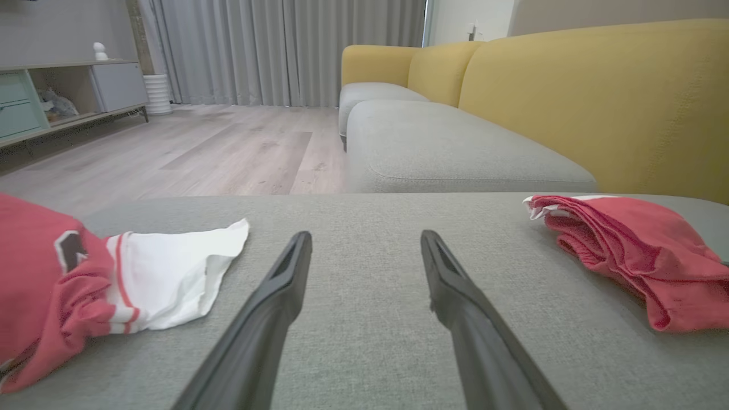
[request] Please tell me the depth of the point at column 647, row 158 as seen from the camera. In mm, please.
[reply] 580 mm.
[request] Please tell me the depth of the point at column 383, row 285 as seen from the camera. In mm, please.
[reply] 230 mm.
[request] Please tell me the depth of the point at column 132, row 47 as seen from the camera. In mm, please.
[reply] 2561 mm.
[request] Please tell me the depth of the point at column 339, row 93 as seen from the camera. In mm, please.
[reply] 3384 mm.
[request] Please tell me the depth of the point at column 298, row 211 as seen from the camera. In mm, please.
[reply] 339 mm.
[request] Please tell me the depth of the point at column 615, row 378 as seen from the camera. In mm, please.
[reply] 169 mm.
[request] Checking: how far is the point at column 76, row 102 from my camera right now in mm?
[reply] 1853 mm.
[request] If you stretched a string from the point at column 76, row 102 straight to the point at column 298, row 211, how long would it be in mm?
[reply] 2604 mm.
